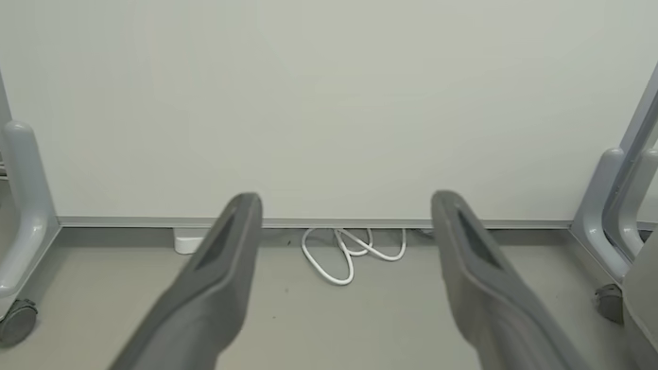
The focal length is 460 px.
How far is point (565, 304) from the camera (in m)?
0.80
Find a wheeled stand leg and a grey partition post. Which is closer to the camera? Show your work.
Wheeled stand leg: at (3, 315), depth ≈ 57.9 cm
Grey partition post: at (603, 222), depth ≈ 90.3 cm
Comparison: 57.9 < 90.3
Closer: wheeled stand leg
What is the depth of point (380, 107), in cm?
70.2
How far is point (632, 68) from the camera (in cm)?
72.8
